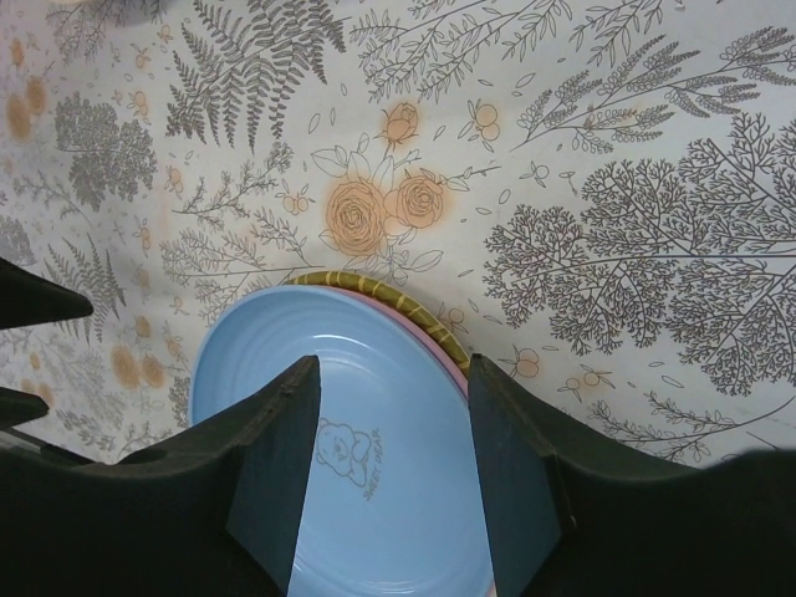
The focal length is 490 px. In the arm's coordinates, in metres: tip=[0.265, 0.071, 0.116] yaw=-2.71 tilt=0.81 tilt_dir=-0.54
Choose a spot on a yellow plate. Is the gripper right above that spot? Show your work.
Yellow plate: pixel (346, 280)
Where the gripper would land: (505, 300)
Gap right in the image ≈ -0.075 m
Gap up in the image ≈ 0.007 m
Image right, in the arm's axes = (cos(yaw), sin(yaw)) = (cos(-2.71), sin(-2.71)) = (-0.908, -0.418)
Image up, in the arm's axes = (-sin(yaw), cos(yaw)) = (0.418, -0.908)
Move = gap right · image right + gap up · image up = -0.075 · (-0.908, -0.418) + 0.007 · (0.418, -0.908) = (0.071, 0.025) m
Target = tip + move = (0.265, 0.071) + (0.071, 0.025) = (0.336, 0.096) m
Length of the move = √(0.071² + 0.025²) = 0.075 m
Lined up (within 0.02 m)? 0.075 ≥ 0.02, so no
